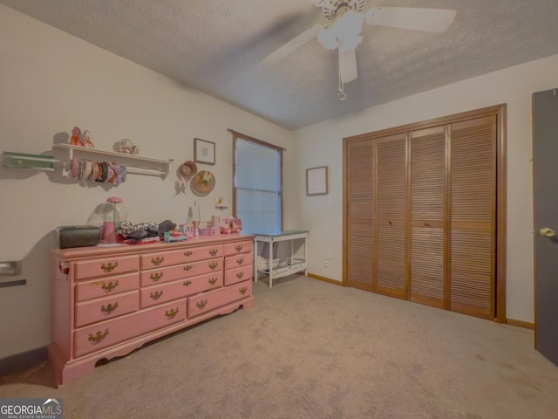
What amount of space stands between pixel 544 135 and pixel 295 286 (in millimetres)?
2928

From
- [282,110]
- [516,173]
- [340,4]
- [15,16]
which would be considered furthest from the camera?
[282,110]

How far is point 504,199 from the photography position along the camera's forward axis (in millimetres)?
2254

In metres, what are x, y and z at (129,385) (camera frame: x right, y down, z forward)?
(-0.94, 1.10, 1.43)

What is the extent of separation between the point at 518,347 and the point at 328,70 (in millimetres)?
2921

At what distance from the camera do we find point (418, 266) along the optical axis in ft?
9.07

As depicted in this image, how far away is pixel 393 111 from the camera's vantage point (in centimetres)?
296

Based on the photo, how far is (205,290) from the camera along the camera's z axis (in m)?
2.19

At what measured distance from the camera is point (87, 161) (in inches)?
74.0

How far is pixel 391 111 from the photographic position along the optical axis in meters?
2.98

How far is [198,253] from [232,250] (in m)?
0.40

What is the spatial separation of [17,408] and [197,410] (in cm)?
100

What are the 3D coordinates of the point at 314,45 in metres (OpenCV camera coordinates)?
(0.30, -1.39, 1.94)

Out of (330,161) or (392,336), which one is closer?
(392,336)

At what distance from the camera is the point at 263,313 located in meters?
2.44

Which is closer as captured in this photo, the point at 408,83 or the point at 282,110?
the point at 408,83

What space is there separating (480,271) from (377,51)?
2415 mm

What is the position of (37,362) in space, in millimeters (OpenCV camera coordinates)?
(-1767, 1121, 1671)

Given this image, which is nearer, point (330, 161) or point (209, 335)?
point (209, 335)

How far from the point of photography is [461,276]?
2.48 m

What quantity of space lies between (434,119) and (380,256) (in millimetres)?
1782

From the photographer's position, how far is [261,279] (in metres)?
3.58

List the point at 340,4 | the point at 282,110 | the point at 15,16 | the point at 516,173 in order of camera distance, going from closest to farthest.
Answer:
1. the point at 340,4
2. the point at 15,16
3. the point at 516,173
4. the point at 282,110
